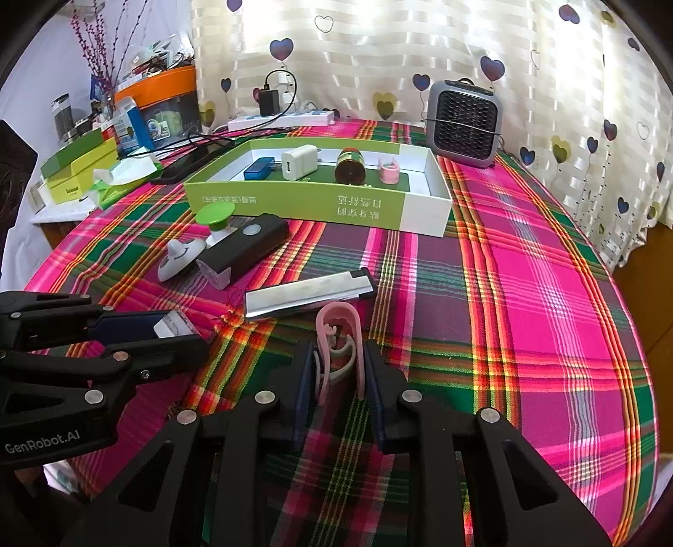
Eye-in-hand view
- Where along the depth axis is pixel (424,237), counting from the camera (centimeters)? Leave out the unit.
= 19.8
- Does pixel (212,167) appear deeper in the image than pixel (270,303)? Write 1 for yes and 0 for no.
= 1
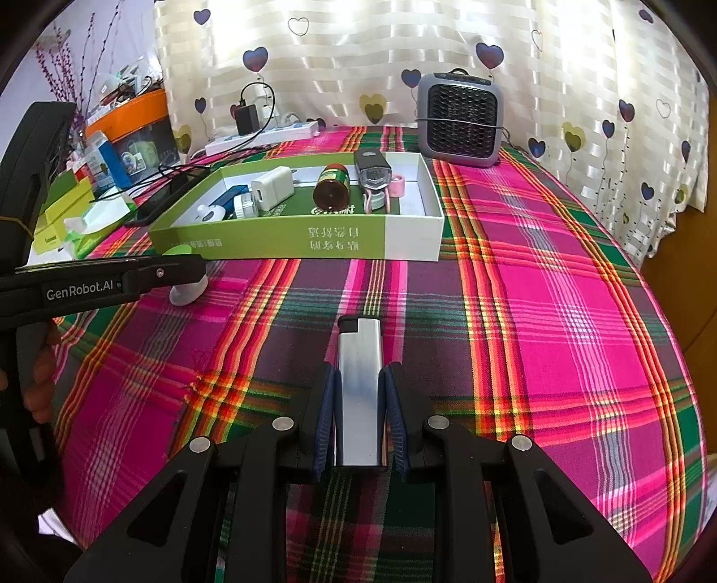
- Where along the depth axis is pixel (369,300), counting from the camera (centimeters)? Leave out the unit.
= 16.5
- Does pixel (311,467) appear deeper in the image than pixel (277,76)? Write 1 for yes and 0 for no.
= 0
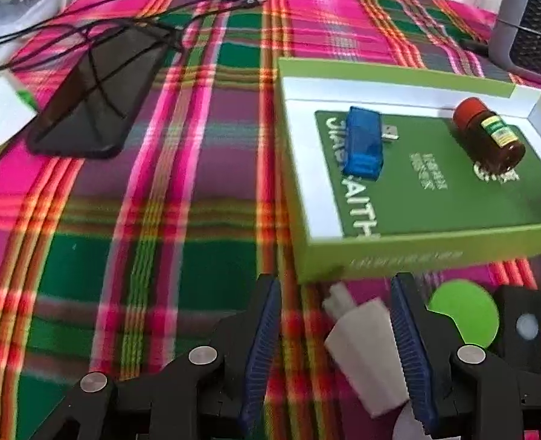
- Where along the depth axis is pixel (411,93), counting from the camera (centimeters)? Leave out the unit.
= 25.3
- Does pixel (360,146) appear deeper in the image than pixel (182,54)? Write 1 for yes and 0 for no.
= 0
